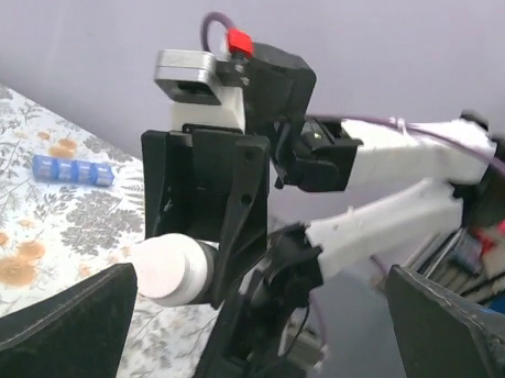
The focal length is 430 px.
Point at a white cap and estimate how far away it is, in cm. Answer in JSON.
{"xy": [169, 263], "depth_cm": 26.7}
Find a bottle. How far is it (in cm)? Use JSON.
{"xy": [47, 169], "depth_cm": 63.3}
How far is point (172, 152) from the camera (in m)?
0.334
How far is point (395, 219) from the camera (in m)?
0.541
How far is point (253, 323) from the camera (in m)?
0.590
